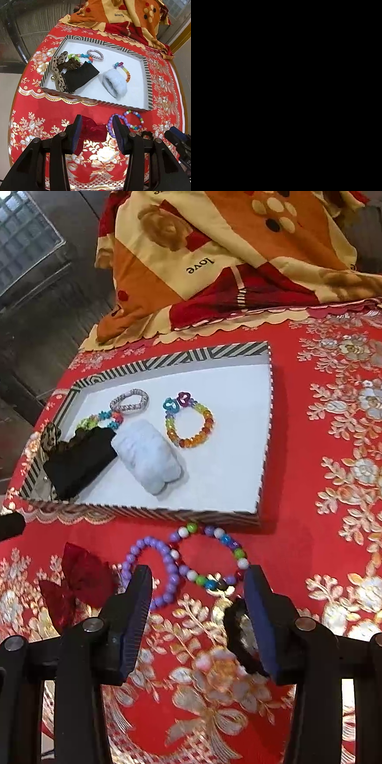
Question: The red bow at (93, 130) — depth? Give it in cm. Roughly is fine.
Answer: 20 centimetres

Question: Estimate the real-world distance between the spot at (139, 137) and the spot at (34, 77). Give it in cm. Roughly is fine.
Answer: 30 centimetres

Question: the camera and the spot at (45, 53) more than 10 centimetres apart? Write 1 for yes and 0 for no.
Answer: 1

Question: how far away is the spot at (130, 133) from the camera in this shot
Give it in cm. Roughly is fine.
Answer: 8 centimetres

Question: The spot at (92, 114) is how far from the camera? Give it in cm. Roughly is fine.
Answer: 24 centimetres

